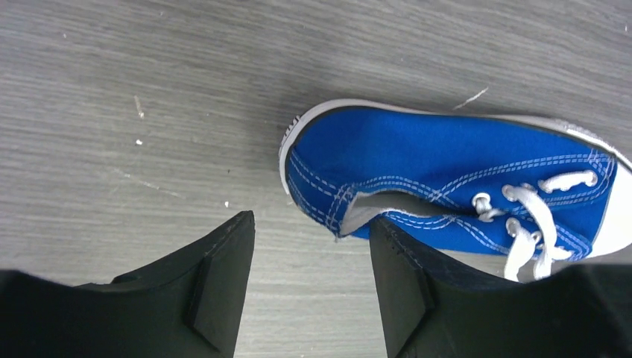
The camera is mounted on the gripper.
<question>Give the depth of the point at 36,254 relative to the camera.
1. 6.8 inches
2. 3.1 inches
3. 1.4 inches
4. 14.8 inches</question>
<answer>1</answer>
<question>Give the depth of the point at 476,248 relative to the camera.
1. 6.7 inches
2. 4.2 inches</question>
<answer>1</answer>
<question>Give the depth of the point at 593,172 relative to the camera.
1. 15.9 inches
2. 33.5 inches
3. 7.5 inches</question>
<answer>3</answer>
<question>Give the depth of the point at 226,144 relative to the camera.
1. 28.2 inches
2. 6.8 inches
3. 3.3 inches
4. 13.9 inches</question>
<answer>2</answer>
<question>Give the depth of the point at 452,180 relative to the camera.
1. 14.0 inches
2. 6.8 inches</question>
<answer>2</answer>
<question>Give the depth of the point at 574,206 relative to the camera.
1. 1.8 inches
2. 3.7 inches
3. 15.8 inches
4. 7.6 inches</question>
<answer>4</answer>
